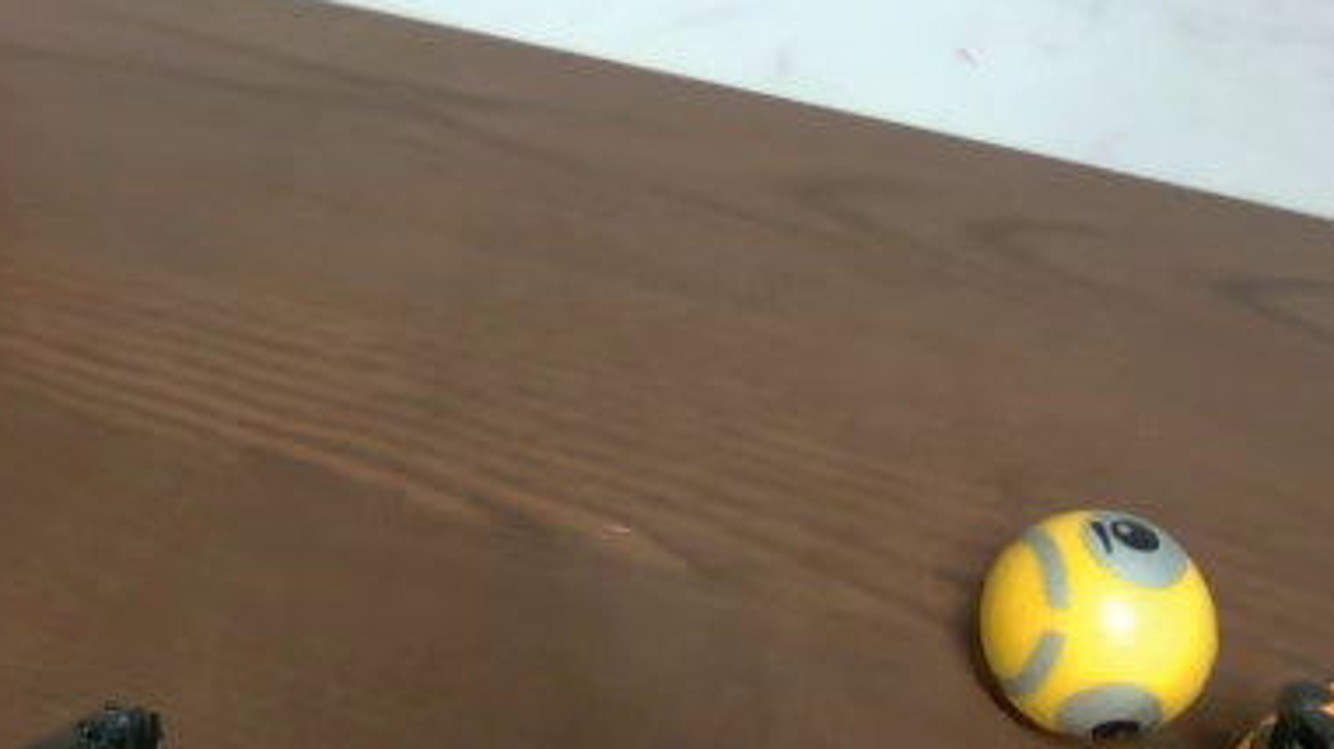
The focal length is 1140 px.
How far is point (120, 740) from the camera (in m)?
0.09
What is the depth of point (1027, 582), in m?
0.29
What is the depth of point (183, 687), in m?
0.28
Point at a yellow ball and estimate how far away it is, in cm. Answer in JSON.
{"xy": [1094, 596], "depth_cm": 27.3}
